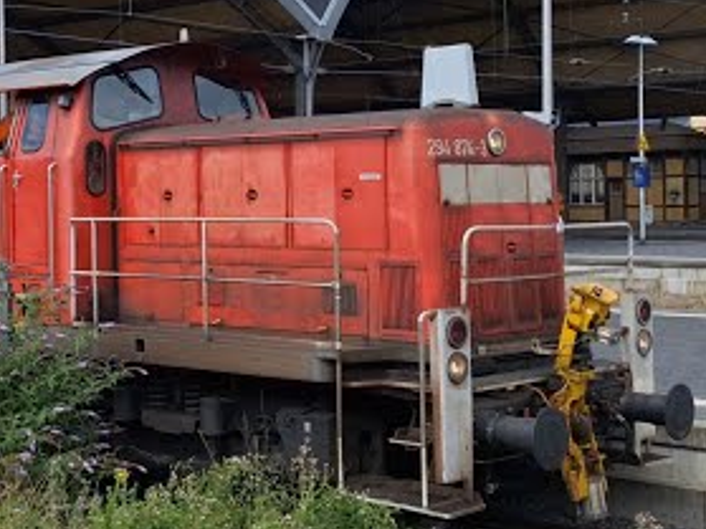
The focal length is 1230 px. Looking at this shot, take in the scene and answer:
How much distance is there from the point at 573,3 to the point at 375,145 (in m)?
34.9

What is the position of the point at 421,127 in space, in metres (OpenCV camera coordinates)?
(0.45, -0.91, 8.20)

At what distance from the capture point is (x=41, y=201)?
9787mm

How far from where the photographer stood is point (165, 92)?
10.1 metres

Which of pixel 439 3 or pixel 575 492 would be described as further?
pixel 439 3

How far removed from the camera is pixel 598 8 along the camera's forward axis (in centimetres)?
4194

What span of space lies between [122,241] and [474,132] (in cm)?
319

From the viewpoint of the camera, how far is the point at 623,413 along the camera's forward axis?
869cm

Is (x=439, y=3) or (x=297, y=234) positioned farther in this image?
(x=439, y=3)

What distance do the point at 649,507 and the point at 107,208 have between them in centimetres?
479

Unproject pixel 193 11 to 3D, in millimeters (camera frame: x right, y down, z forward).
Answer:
(-3965, -6297, 30187)

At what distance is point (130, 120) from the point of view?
986 centimetres

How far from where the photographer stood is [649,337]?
30.1 ft

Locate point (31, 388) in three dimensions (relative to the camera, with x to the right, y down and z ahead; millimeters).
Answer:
(-2037, 785, 7763)

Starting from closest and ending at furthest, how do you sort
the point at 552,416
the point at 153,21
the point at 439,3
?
the point at 552,416 → the point at 153,21 → the point at 439,3

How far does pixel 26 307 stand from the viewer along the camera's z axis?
8410 millimetres

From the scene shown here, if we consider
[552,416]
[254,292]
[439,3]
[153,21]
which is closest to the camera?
[552,416]

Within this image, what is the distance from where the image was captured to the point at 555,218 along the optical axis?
9415 millimetres

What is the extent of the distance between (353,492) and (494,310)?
178 cm

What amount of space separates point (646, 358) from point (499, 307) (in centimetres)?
120

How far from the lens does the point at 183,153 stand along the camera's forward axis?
9443 millimetres

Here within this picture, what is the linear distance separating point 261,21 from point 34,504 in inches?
882

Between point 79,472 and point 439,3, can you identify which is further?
point 439,3
